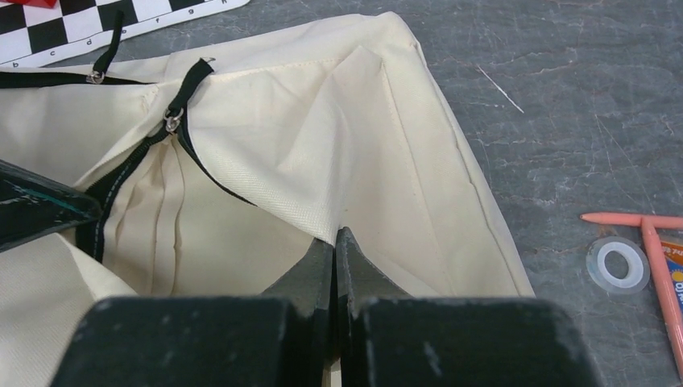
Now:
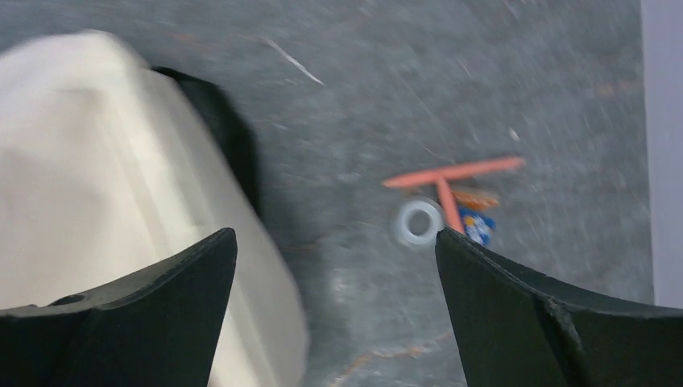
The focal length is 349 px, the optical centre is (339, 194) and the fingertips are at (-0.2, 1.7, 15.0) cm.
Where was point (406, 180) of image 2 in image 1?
[607, 219]
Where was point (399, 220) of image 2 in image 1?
[594, 258]
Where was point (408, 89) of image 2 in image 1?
[609, 135]
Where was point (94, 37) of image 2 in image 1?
[388, 14]
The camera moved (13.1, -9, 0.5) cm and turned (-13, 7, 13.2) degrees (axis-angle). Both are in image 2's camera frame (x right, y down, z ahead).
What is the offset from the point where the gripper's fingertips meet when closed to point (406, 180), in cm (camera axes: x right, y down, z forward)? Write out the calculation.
In image 1: (607, 219)
Lens distortion: small
With the camera's turn undone = (607, 219) rotated by (13, -7, -13.2) degrees = (541, 87)
Parallax in x = 541 - 406 = 135 px
Pixels from centre = 541 - 339 = 202 px
Depth = (focal length * move right - pixels from centre * move ahead) / parallax = (349 * 13.1 - 202 * 0.5) / 135 = (4571.9 - 101) / 135 = 4470.9 / 135 = 33.1 cm
Right of the camera = (x - centre x) * depth / focal length = (406 - 339) * 33.1 / 349 = 6.4 cm
Down from the camera = (y - centre y) * depth / focal length = (180 - 194) * 33.1 / 349 = -1.3 cm
From the fingertips = (right, down, depth) - fingertips = (6.4, -1.3, 33.1) - (-0.2, 1.7, 15.0) = (6.6, -3.0, 18.1) cm
Would the fingertips close on that exact spot? no
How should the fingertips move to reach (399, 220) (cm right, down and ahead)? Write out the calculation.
In image 1: (594, 258)
Lens distortion: small
With the camera's turn undone = (594, 258) rotated by (13, -7, -13.2) degrees = (533, 126)
Parallax in x = 533 - 399 = 134 px
Pixels from centre = 533 - 339 = 194 px
Depth = (focal length * move right - pixels from centre * move ahead) / parallax = (349 * 13.1 - 194 * 0.5) / 134 = (4571.9 - 97) / 134 = 4474.9 / 134 = 33.4 cm
Right of the camera = (x - centre x) * depth / focal length = (399 - 339) * 33.4 / 349 = 5.7 cm
Down from the camera = (y - centre y) * depth / focal length = (220 - 194) * 33.4 / 349 = 2.5 cm
From the fingertips = (right, down, depth) - fingertips = (5.7, 2.5, 33.4) - (-0.2, 1.7, 15.0) = (5.9, 0.8, 18.4) cm
Would the fingertips close on that exact spot? no
